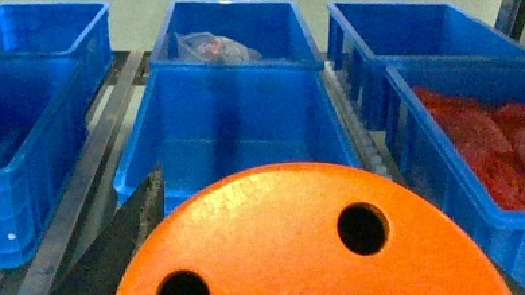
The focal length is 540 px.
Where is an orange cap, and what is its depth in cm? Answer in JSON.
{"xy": [310, 290], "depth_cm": 6.9}
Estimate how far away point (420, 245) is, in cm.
7.5
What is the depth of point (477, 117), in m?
0.988
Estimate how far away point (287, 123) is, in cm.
107.8
